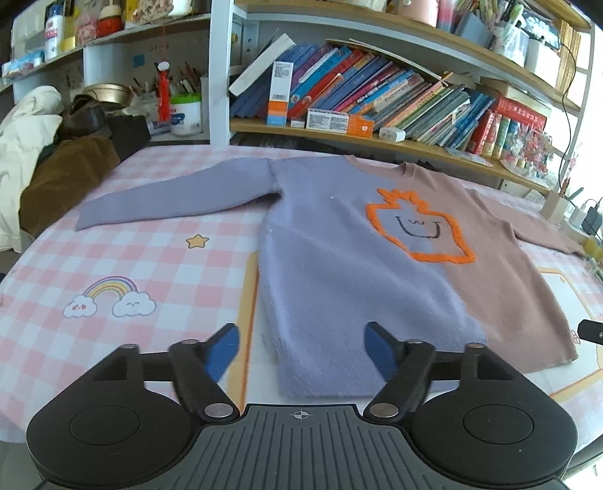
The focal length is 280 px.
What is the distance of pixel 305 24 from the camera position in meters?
0.577

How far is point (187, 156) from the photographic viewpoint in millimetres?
498

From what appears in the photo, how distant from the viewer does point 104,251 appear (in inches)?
10.57

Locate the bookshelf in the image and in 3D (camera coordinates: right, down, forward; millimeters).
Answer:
(377, 124), at (178, -322, 601)

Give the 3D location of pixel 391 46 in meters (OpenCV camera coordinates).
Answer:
(0.246, -0.587, 0.583)

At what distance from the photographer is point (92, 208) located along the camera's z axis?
326 millimetres

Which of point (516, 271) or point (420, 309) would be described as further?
point (516, 271)

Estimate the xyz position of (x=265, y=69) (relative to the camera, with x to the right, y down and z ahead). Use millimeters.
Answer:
(-73, -378, 466)

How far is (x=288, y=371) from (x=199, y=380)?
0.125 metres

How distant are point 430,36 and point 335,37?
284 mm

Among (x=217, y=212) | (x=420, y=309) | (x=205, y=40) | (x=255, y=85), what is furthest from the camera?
(x=205, y=40)

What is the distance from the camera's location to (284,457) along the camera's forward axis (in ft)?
0.148

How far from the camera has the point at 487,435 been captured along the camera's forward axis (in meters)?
0.043

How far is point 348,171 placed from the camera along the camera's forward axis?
467mm

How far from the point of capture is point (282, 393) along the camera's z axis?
18.2 centimetres

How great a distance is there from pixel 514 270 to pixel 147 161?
2.162 ft

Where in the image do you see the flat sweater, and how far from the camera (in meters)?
(339, 264), 0.271 meters

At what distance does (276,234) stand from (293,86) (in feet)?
1.439

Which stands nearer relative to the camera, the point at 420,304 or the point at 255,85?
the point at 420,304

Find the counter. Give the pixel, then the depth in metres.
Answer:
[158, 260], 0.270 metres
